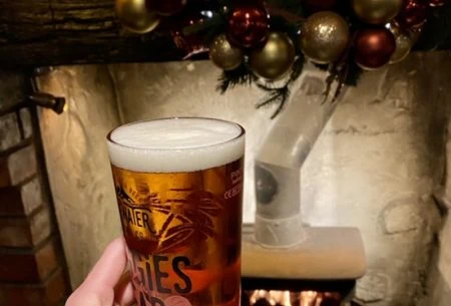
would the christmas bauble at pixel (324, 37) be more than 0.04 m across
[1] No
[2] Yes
[2] Yes
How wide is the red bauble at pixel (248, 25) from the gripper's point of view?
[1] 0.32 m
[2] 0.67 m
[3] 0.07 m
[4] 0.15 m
[3] 0.07 m
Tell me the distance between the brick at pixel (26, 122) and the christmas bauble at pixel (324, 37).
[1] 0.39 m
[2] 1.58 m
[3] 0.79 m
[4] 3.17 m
[3] 0.79 m
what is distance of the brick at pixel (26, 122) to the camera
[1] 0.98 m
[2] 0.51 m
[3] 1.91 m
[3] 1.91 m
